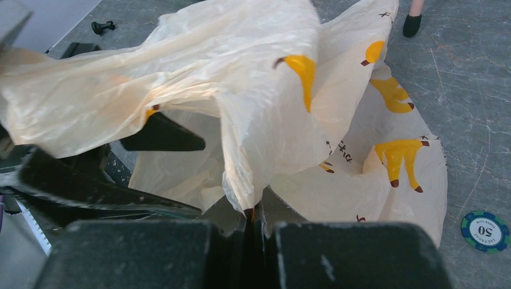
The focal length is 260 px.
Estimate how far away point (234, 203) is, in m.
0.093
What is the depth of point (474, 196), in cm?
27.6
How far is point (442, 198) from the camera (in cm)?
25.8
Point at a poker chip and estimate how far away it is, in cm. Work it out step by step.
Position in the image: (485, 231)
Edge pixels: (475, 247), (496, 215)
Apparent size = √((496 − 475)² + (247 − 215)²) = 38 px
Actual size ≈ 4.0 cm
Depth = focal length × actual size / apparent size = 260 × 4.0 / 38 = 27.4 cm
